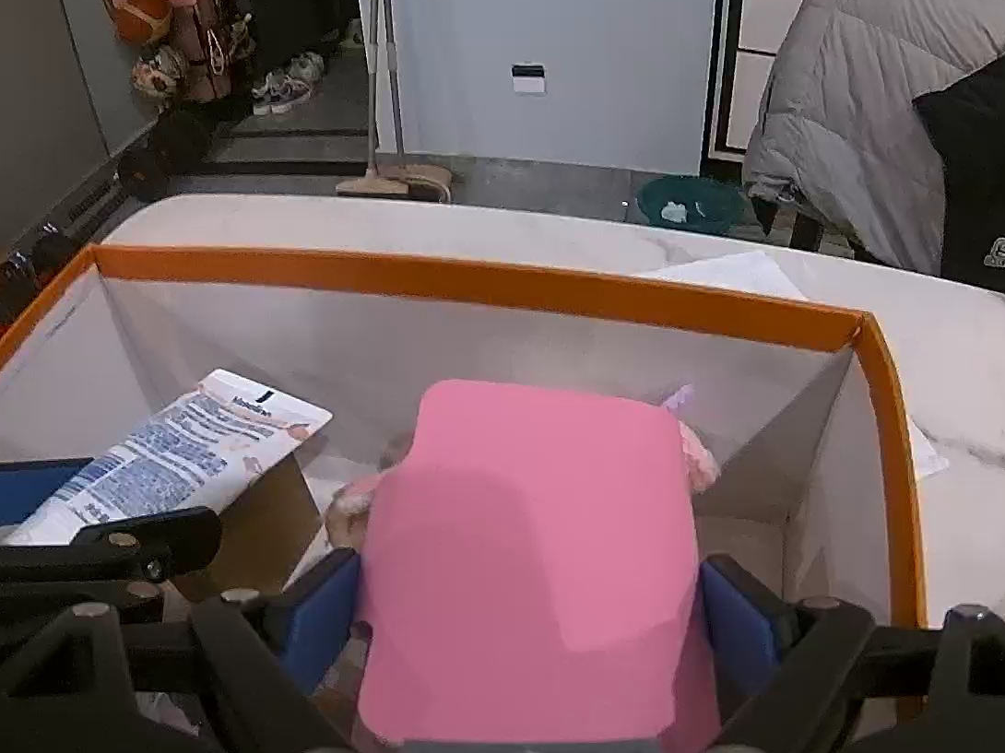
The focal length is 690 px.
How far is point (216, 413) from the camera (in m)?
0.217
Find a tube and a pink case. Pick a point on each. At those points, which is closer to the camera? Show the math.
Tube: at (177, 464), depth ≈ 19.2 cm
Pink case: at (537, 565), depth ≈ 12.9 cm
Depths: 12.9 < 19.2
Answer: pink case
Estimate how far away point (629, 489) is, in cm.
14.5
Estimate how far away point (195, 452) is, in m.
0.198
